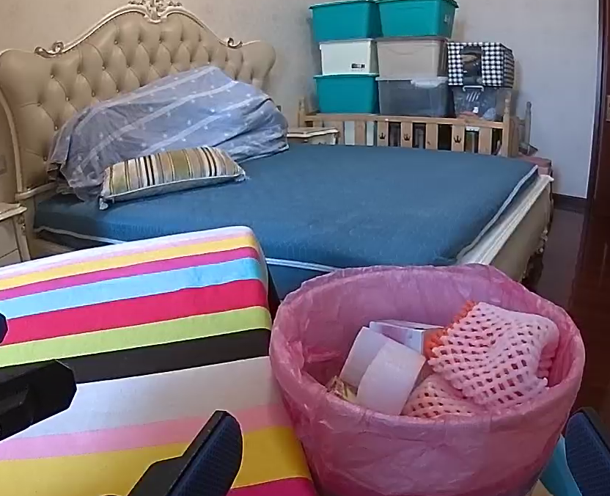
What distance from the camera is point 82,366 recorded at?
1.156 ft

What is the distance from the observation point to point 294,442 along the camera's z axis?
0.26m

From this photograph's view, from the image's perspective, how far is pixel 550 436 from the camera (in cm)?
22.6

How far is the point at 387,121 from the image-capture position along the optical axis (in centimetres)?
343.0

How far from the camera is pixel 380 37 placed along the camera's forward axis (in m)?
3.34

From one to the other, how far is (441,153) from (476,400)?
1.99 meters

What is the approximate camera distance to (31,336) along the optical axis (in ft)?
1.34

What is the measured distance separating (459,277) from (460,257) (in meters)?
0.69

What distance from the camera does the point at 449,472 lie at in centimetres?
21.0

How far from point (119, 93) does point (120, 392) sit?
2.37 meters

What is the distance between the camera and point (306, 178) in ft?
5.42

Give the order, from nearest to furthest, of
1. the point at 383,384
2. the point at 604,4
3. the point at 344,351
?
the point at 383,384 → the point at 344,351 → the point at 604,4

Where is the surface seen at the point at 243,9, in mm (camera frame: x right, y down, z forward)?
(-533, -1758, 3015)

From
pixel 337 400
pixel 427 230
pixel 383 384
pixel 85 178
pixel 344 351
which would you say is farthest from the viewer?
pixel 85 178

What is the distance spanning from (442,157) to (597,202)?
83.73 inches

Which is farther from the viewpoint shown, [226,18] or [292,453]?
[226,18]

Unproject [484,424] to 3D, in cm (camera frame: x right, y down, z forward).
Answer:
(9.2, 9.2, 21.0)

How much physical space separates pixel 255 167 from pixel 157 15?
1.36 m

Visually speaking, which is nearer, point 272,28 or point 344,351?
point 344,351

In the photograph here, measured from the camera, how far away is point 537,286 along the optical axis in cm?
209.7

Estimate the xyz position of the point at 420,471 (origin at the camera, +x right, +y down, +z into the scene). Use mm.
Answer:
(57, 118, 213)

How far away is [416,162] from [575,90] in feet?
7.99

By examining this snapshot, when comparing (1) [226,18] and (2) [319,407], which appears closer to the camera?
(2) [319,407]
